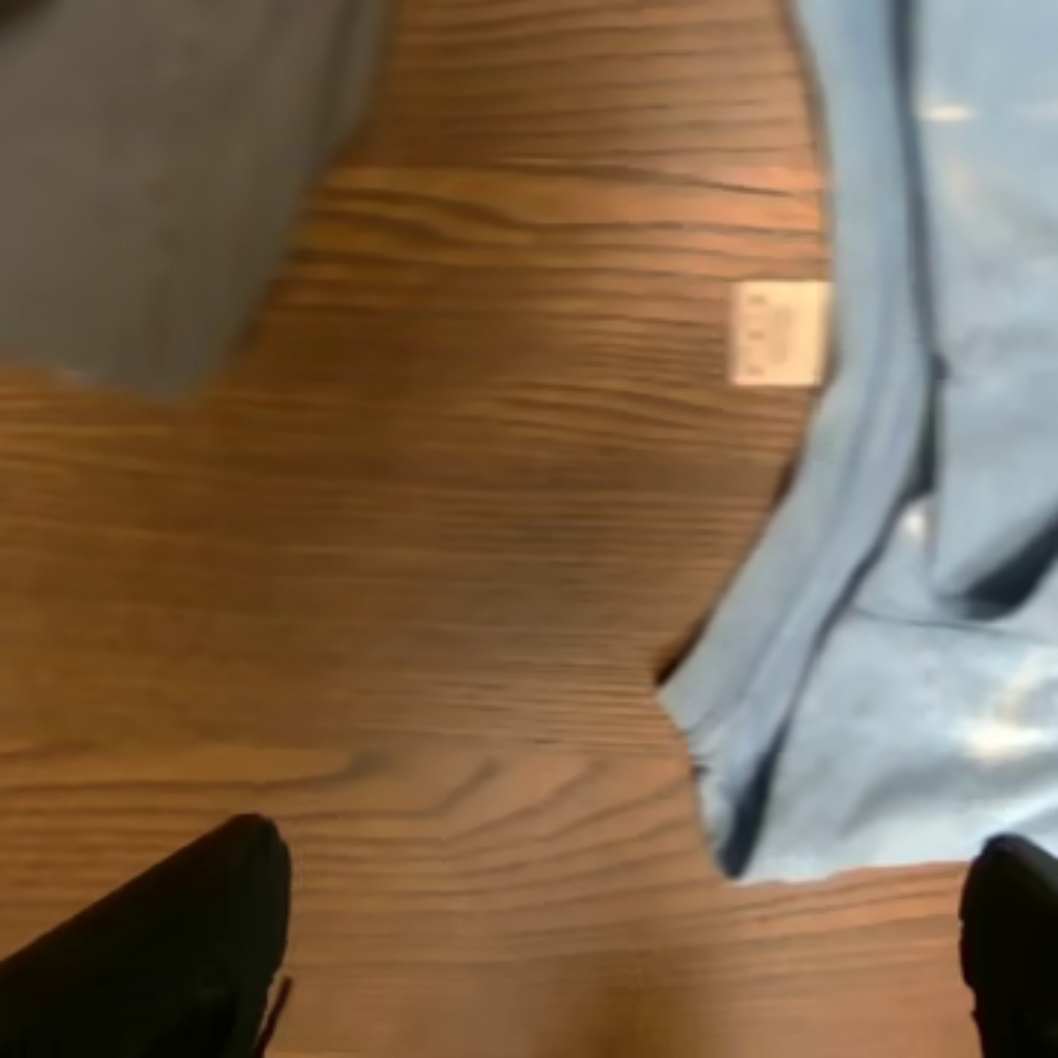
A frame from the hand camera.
### Is the white tag less broad than 4cm?
Yep

### Determine whether the white tag must move left or right to become horizontally centred in the image.
Left

